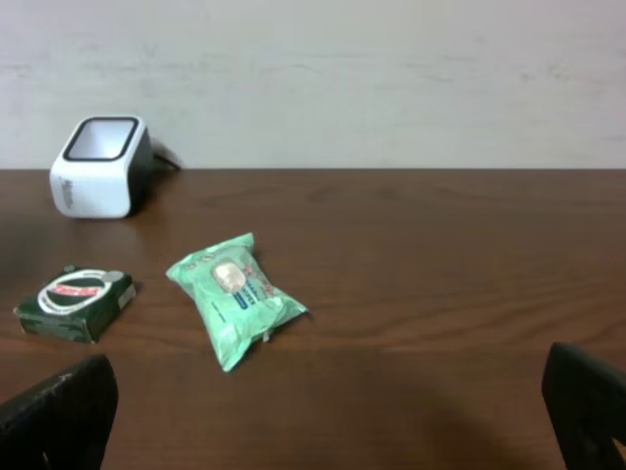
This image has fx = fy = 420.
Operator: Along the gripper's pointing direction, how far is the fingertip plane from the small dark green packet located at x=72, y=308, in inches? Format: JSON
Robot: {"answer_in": 7.6}
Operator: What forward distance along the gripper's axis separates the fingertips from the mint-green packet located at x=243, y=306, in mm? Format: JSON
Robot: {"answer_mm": 191}
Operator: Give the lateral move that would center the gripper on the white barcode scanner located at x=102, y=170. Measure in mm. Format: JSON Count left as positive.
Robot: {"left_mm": 240}
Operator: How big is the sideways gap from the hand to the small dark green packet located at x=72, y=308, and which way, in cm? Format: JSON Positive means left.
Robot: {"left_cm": 18.9}
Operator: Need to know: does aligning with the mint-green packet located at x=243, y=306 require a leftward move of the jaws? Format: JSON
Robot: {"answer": true}
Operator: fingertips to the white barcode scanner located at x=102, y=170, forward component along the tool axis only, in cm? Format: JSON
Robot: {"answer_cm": 37.3}
